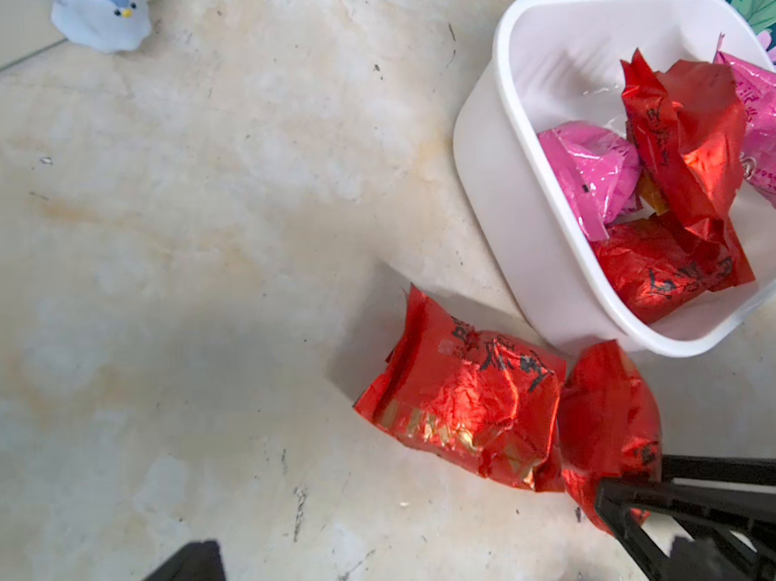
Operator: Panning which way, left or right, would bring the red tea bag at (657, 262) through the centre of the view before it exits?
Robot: Right
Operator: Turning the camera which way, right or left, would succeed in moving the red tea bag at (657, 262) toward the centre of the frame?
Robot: Right
